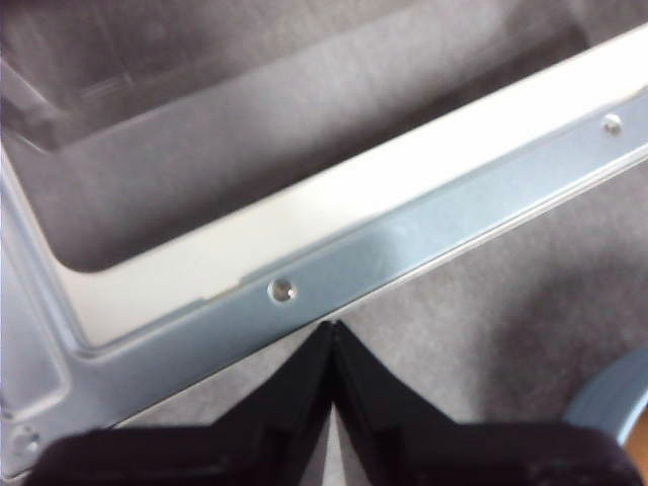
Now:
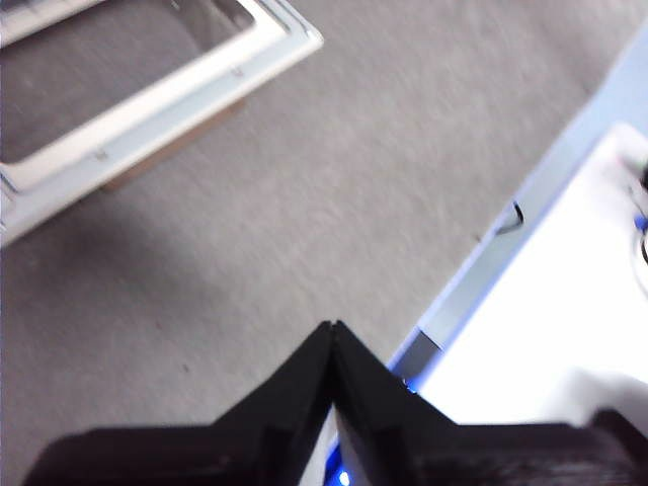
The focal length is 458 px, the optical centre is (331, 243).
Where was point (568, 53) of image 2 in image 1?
out of view
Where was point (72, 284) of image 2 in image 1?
hidden
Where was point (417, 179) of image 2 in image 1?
out of view
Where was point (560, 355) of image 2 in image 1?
out of view
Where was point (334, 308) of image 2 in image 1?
out of view
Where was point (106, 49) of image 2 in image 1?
out of view
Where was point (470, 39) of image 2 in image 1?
out of view
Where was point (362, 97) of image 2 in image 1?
out of view
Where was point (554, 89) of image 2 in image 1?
out of view
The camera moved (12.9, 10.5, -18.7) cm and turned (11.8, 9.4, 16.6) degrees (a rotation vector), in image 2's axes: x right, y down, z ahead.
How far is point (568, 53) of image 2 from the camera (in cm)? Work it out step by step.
Match in image 1: out of view, so can't triangulate
Estimated depth: about 53.5 cm
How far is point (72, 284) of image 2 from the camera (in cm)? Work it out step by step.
Match in image 1: hidden, so can't triangulate
Estimated depth: about 32.8 cm
